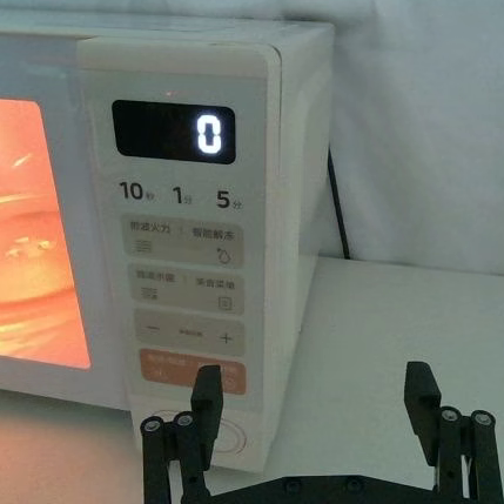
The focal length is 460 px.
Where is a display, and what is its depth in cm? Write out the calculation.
Pixel: (165, 130)
Opposite edges: (114, 126), (235, 136)
Span in the image = √((235 - 114)² + (136 - 126)²) = 121 px
Real span ≈ 5.2 cm
Depth = focal length · real span / span in the image = 460 · 5.2 / 121 = 19.8 cm
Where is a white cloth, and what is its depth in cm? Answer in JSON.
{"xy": [498, 139], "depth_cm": 44.6}
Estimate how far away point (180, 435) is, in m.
0.145
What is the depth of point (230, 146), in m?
0.189
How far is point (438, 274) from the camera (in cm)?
50.8
